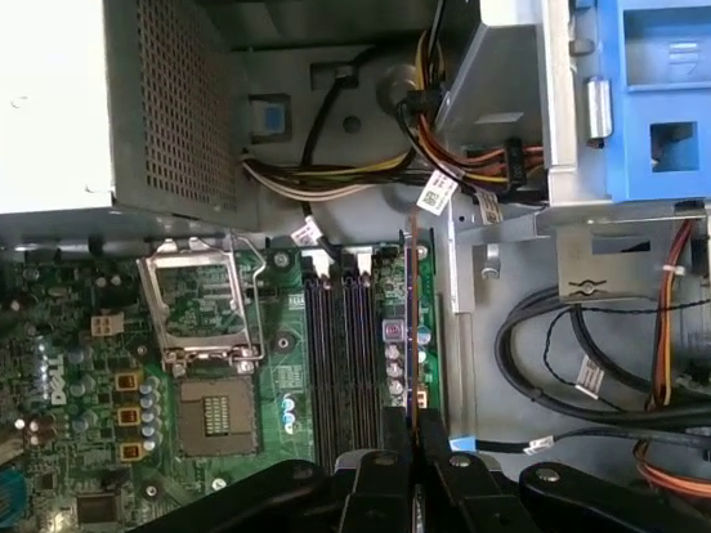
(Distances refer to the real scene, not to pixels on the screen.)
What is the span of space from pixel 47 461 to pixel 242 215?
0.171m

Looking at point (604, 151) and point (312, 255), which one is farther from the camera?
point (312, 255)

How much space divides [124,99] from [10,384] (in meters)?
0.214

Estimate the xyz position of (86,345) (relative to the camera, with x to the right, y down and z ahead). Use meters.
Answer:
(-0.140, 0.041, 0.269)

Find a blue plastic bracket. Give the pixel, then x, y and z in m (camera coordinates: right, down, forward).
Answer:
(698, 67), at (0.079, -0.046, 0.113)

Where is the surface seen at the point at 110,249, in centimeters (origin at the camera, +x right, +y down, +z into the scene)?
(-13.2, -0.9, 27.8)

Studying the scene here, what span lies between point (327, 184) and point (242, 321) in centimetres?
8.3

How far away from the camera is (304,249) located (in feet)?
0.870

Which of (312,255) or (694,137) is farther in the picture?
(312,255)

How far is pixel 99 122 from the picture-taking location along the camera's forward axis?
0.410 feet

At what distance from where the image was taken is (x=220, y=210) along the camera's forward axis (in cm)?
21.1

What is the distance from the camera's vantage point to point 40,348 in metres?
0.272

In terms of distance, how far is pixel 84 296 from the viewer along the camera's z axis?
0.271 metres

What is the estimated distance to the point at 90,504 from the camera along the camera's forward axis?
27.2 centimetres

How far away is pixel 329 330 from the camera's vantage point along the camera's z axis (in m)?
0.261

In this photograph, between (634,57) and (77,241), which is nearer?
(634,57)

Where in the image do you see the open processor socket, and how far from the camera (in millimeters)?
(215, 416), 269 millimeters

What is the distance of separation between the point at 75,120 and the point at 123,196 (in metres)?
0.021

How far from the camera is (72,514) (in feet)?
0.898
